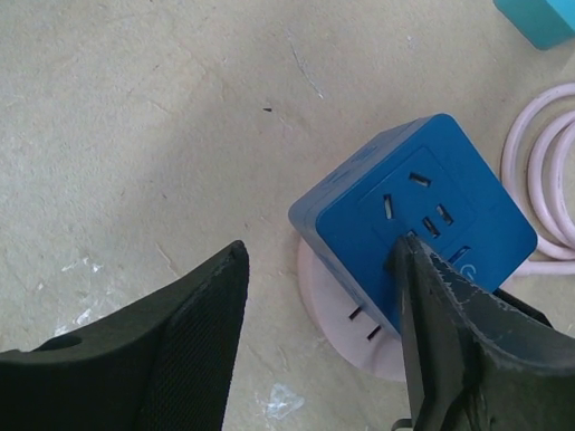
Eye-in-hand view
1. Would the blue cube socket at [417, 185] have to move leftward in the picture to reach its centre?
yes
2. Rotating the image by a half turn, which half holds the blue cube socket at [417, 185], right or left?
left
